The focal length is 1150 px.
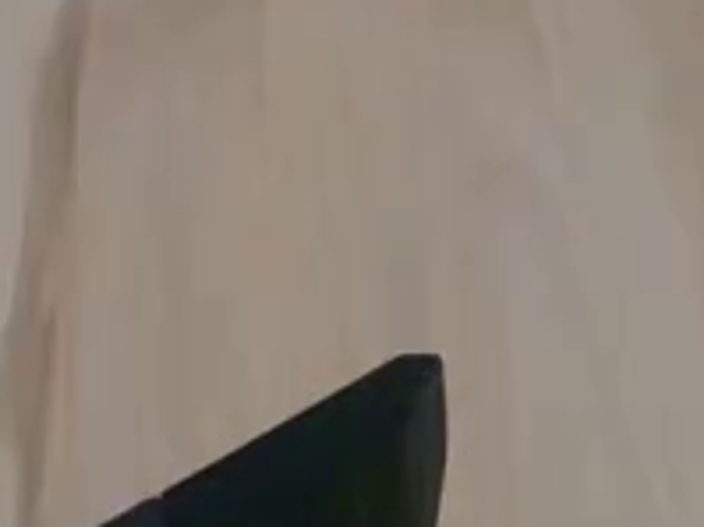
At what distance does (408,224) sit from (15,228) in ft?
0.298

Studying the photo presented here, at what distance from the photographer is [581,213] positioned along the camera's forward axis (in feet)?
0.846

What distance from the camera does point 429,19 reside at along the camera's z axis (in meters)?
0.298

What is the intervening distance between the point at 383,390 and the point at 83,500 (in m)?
0.164

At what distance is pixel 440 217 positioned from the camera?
10.46 inches

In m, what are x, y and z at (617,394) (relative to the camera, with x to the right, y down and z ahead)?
(0.055, 0.027, 0.234)

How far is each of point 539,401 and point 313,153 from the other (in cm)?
8.6

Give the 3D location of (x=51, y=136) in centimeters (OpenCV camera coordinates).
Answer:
(-7.0, -3.1, 30.3)

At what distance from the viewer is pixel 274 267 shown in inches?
10.59

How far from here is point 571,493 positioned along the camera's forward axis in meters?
0.226

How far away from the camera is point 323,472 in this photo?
0.272 ft

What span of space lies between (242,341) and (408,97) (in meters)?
0.072

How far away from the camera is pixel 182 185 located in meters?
0.287

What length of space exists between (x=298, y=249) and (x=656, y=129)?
8.7 cm

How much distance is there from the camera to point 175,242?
0.278 metres

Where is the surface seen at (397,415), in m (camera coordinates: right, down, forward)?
(0.004, 0.012, 0.093)

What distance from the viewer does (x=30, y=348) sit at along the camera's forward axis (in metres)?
0.272
